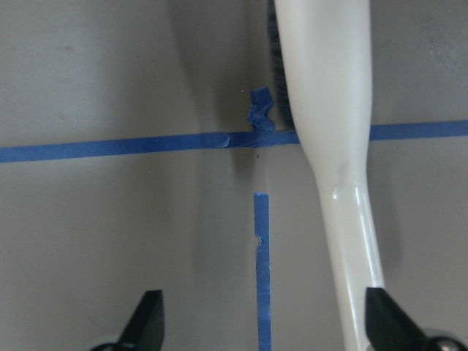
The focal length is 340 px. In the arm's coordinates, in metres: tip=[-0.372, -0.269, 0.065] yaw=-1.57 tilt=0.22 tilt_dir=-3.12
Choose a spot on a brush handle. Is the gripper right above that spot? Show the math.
Brush handle: at (324, 33)
Spot straight below the gripper: (253, 223)
Offset right in the image ≈ 0.026 m
Offset up in the image ≈ 0.117 m
Image right, in the arm's axes = (cos(yaw), sin(yaw)) = (cos(-1.57), sin(-1.57)) = (0.001, -1.000)
Image up, in the arm's axes = (-sin(yaw), cos(yaw)) = (1.000, 0.001)
Move = offset right × image right + offset up × image up = 0.026 × (0.001, -1.000) + 0.117 × (1.000, 0.001) = (0.117, -0.026) m
Goal = tip + move = (-0.372, -0.269) + (0.117, -0.026) = (-0.255, -0.295) m
Length of the move = √(0.117² + (-0.026)²) = 0.120 m
Lined up (within 0.02 m)? 0.120 ≥ 0.02, so no
